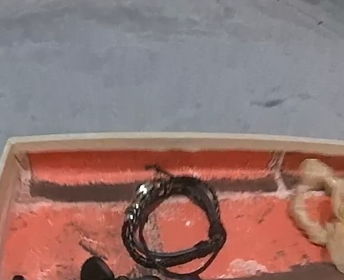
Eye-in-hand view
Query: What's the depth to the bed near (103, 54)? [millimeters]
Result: 384 mm.
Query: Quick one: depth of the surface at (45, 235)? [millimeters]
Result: 184 mm.
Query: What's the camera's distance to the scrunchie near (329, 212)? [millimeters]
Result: 223 mm.
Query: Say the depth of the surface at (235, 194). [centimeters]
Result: 23.3 cm.
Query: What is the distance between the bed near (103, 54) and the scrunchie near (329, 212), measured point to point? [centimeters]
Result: 30.8 cm.
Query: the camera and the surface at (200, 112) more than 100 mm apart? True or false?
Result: True.
